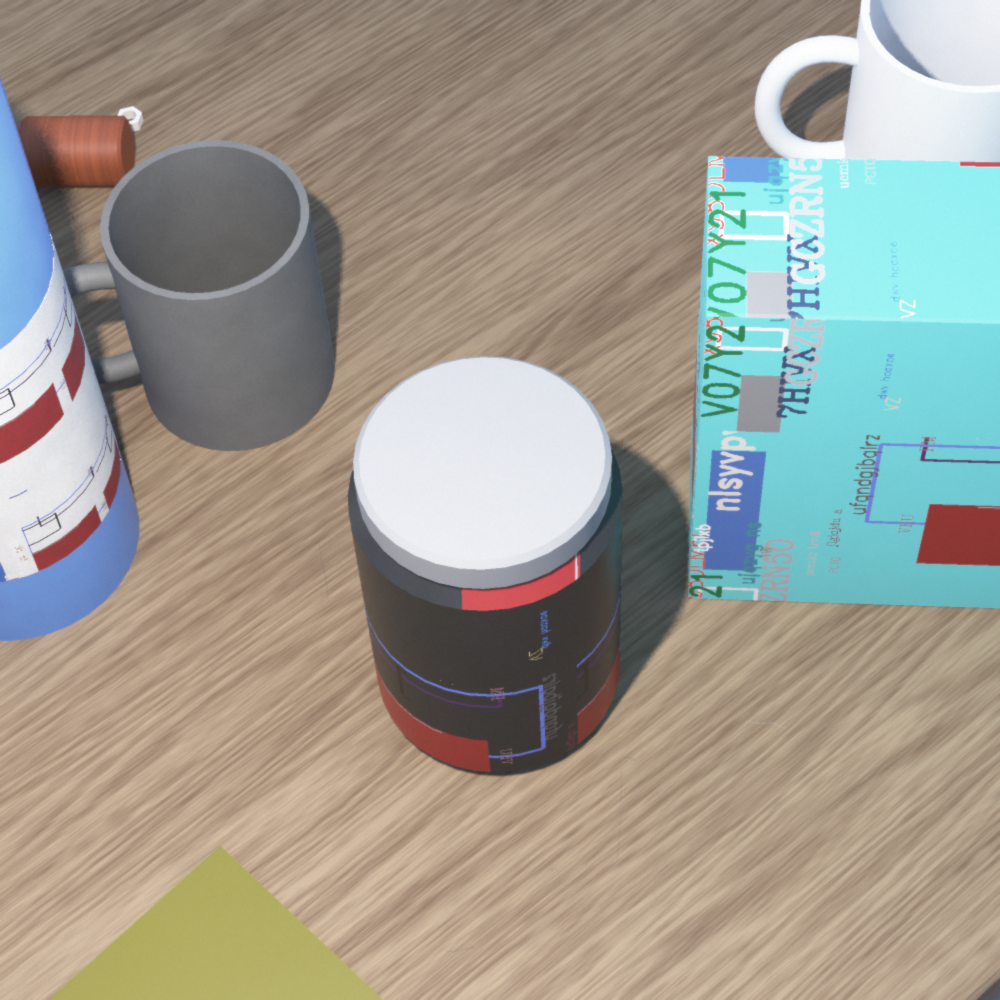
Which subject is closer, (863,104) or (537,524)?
(537,524)

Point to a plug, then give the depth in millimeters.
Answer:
[77,150], 894 millimeters

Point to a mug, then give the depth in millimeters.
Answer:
(226, 340), 782 millimeters

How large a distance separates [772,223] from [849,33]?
0.304 m

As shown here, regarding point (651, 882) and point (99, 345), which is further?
point (99, 345)

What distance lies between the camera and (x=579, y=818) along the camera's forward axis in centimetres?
74.9

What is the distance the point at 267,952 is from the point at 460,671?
118mm

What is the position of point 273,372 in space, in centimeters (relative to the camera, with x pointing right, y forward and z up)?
(-8.3, 80.7, 4.7)

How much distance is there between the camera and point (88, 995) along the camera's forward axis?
2.354 ft

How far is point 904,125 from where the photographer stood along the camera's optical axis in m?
0.819

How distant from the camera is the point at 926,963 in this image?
28.17 inches

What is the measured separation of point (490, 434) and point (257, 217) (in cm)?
20.1

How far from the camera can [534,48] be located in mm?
951

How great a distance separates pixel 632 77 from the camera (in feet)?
3.081

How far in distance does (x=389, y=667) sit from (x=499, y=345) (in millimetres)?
182

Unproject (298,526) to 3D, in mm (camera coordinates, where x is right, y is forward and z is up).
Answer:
(-75, 819, -10)

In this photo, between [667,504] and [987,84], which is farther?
[987,84]

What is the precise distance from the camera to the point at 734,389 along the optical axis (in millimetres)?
687

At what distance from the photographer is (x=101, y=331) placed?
87.3 cm
